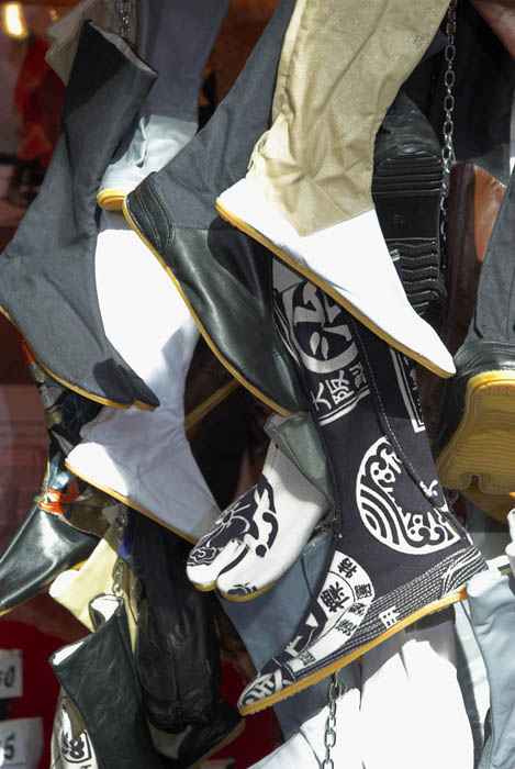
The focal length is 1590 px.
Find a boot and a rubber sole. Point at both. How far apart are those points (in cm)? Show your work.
Boot: pixel (371, 500), depth ≈ 150.6 cm
Rubber sole: pixel (325, 288), depth ≈ 142.7 cm
Difference across the image ≈ 20.1 cm
Depth difference = 150.6 − 142.7 = 7.9 cm
Total distance = √(difference across the image² + depth difference²) = √(20.1² + 7.9²) = 21.6 cm
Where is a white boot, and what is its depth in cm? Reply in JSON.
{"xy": [159, 360], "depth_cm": 169.1}
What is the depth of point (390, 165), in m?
1.46
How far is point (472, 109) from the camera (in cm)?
165.6
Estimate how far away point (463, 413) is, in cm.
147.1
